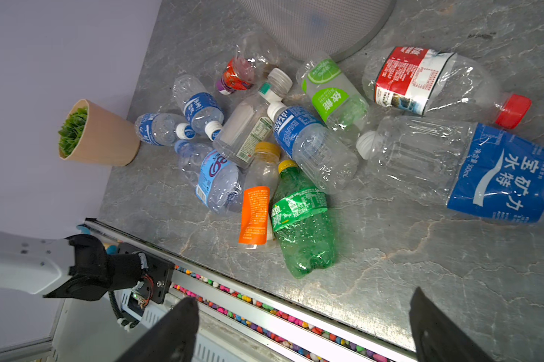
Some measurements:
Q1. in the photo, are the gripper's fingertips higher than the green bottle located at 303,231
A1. no

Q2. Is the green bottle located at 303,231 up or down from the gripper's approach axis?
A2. down

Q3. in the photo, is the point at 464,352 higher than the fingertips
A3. no

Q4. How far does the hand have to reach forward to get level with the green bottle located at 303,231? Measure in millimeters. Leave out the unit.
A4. 190

